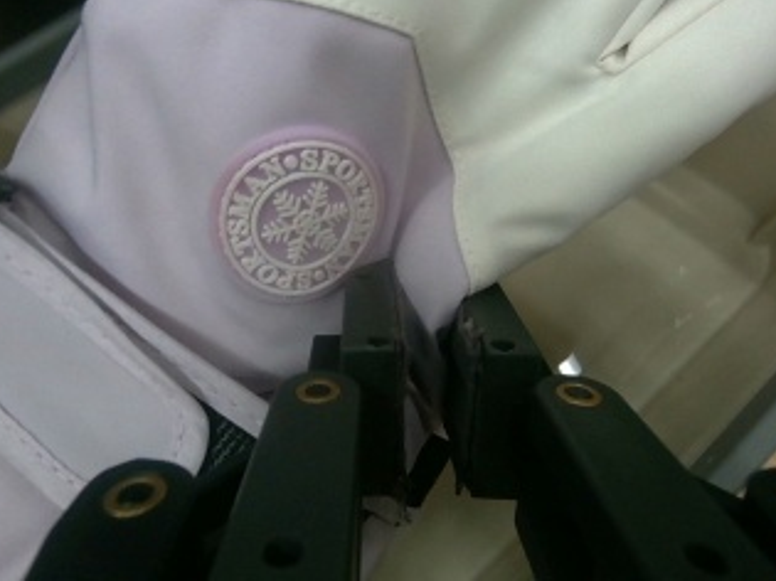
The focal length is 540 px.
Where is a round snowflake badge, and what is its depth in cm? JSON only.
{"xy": [301, 203], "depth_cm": 8.3}
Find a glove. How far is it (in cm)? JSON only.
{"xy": [282, 136], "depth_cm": 8.0}
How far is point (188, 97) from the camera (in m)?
0.079
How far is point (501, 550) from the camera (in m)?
0.157
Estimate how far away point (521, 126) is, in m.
0.086
